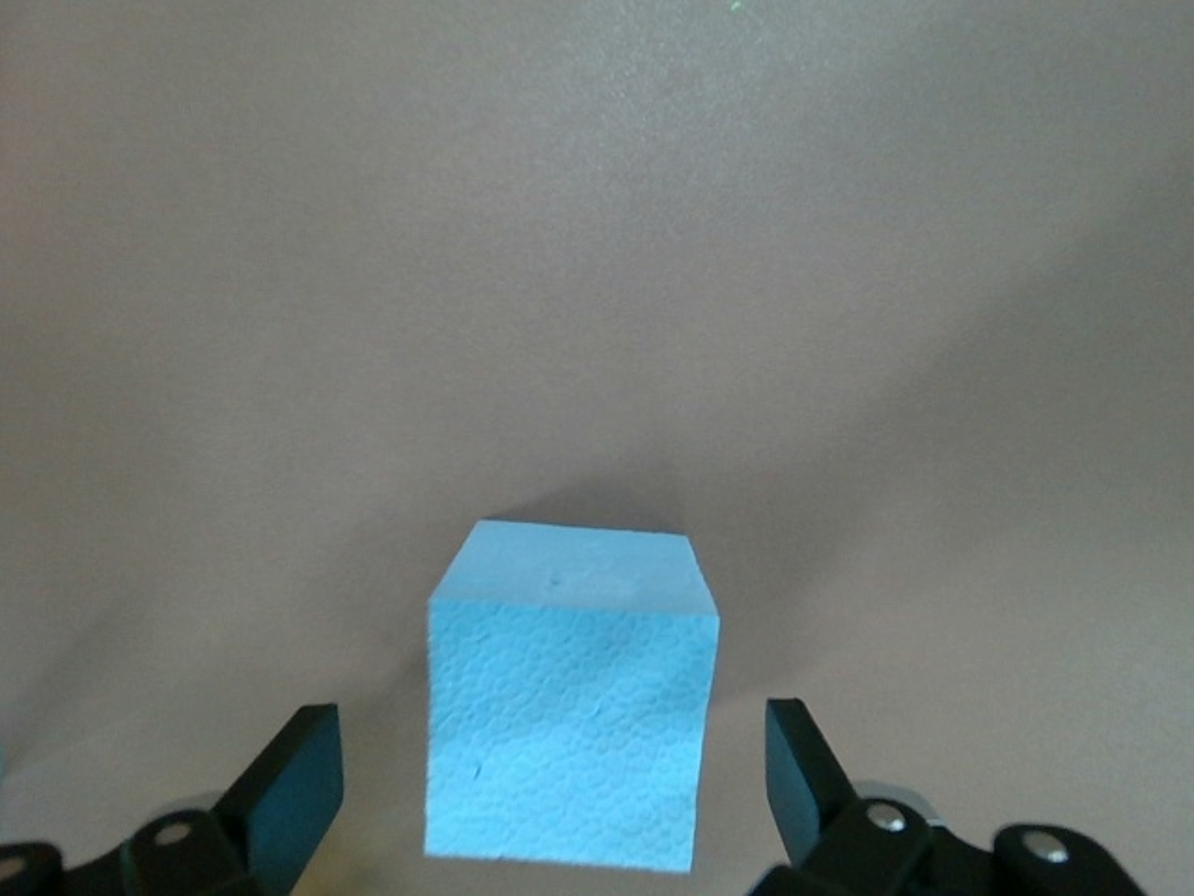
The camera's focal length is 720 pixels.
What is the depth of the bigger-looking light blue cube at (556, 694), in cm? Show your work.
Actual size: about 5.7 cm
Endpoints: (432, 686), (706, 704)
Size in the image = sqrt((706 - 432)^2 + (704 - 686)^2) = 275 px
Depth = focal length * actual size / size in the image = 720 * 5.7 / 275 = 14.9 cm
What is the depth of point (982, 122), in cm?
18.4
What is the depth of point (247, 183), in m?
0.189
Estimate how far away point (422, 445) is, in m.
0.200
